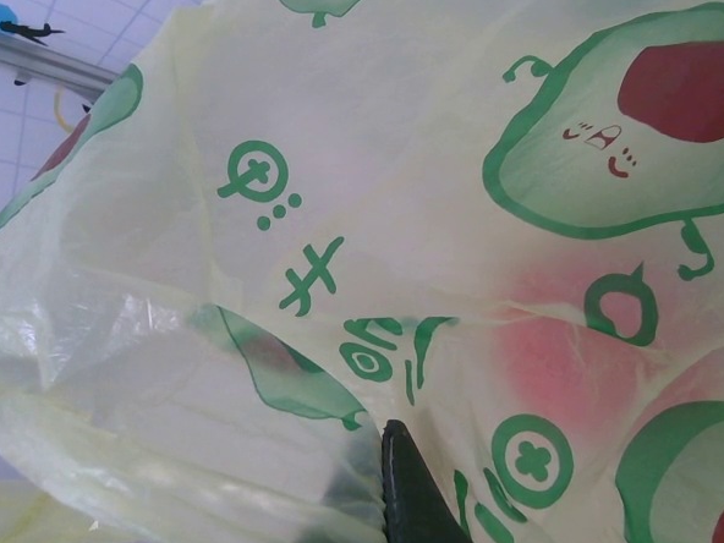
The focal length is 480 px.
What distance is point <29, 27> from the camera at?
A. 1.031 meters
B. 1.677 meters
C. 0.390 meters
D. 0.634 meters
D
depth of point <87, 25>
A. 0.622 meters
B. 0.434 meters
A
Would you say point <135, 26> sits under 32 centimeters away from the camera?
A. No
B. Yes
A
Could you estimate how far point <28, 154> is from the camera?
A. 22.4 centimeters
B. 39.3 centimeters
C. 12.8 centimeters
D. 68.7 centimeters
D
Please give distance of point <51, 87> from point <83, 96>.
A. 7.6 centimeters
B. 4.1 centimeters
B
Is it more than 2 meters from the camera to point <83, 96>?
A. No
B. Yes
A
